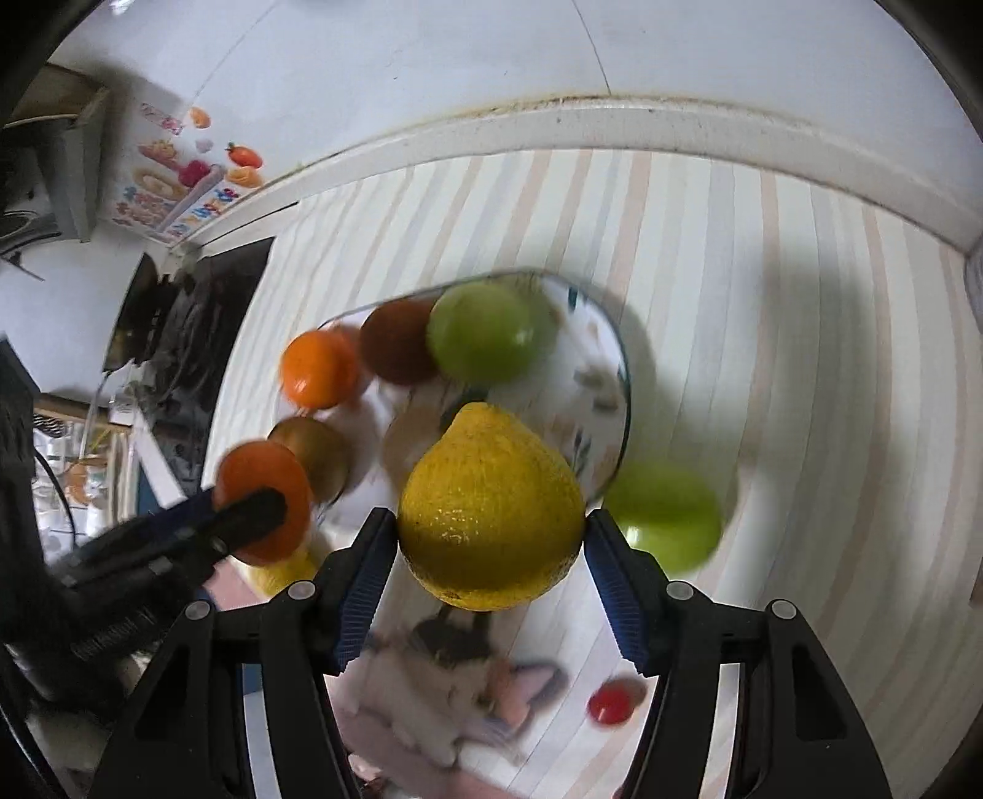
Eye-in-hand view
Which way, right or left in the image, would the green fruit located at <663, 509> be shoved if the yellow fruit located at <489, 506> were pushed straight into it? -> right
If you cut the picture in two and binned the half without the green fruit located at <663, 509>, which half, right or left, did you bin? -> left
